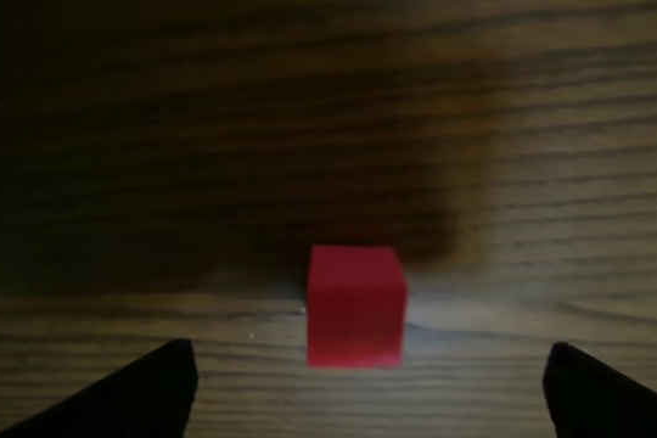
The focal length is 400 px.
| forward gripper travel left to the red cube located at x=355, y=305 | 0.010 m |
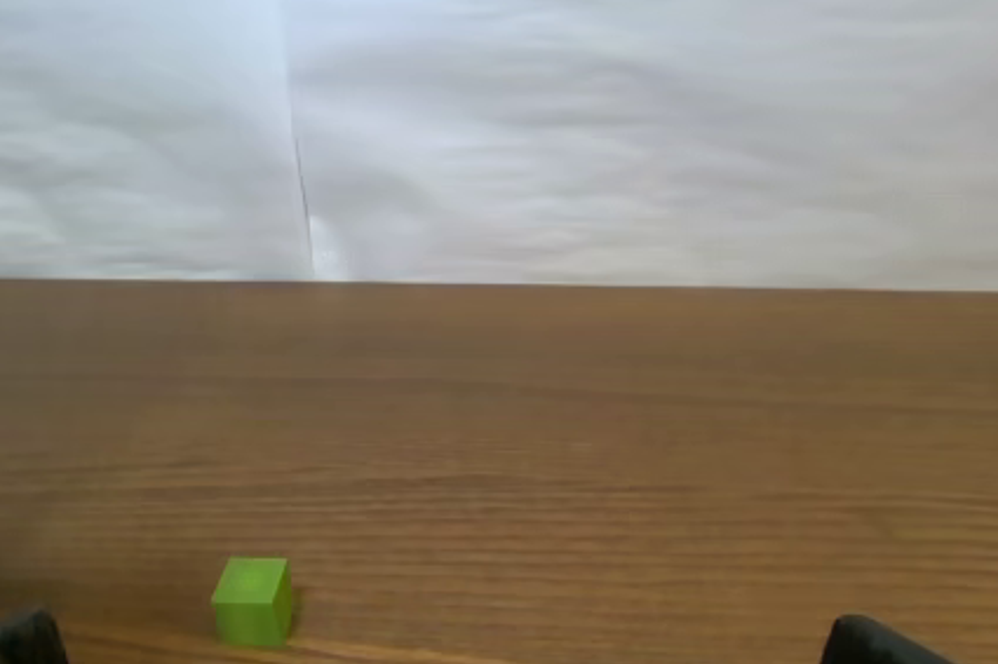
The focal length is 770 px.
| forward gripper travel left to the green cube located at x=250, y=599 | 0.172 m |
